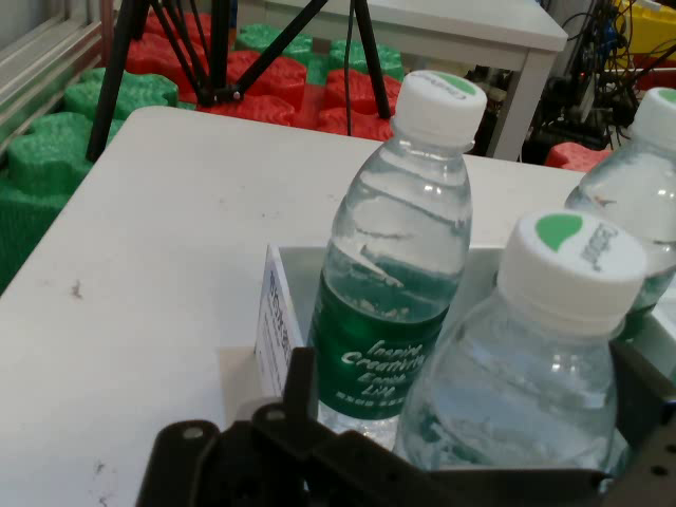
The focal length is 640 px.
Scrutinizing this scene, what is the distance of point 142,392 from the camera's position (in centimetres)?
34.3

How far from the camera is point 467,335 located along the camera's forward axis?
18.1 cm

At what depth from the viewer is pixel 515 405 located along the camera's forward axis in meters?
0.168

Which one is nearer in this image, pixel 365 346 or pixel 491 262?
pixel 365 346

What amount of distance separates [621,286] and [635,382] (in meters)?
0.026

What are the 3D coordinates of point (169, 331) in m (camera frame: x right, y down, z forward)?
(-0.102, 0.047, 0.385)

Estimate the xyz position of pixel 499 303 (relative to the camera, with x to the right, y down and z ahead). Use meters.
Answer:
(0.043, 0.014, 0.173)

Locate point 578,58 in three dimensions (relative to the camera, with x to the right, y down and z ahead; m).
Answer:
(0.714, -0.580, 1.923)

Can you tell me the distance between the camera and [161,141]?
588 mm

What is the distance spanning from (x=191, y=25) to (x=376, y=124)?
374mm

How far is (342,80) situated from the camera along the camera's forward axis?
0.929 m

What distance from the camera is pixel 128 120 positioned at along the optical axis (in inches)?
23.99

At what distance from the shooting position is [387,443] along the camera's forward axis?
325 mm

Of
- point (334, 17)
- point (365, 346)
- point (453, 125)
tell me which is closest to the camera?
point (453, 125)

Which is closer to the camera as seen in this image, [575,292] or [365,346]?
[575,292]

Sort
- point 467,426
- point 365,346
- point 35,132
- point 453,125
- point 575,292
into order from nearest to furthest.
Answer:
point 575,292, point 467,426, point 453,125, point 365,346, point 35,132

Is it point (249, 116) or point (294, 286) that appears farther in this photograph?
point (249, 116)

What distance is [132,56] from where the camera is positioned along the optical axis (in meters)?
0.894

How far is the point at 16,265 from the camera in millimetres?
687

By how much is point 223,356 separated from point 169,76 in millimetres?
630

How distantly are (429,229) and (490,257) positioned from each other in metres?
0.127

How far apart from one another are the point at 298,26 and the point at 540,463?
668 millimetres

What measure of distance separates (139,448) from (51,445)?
1.62 inches
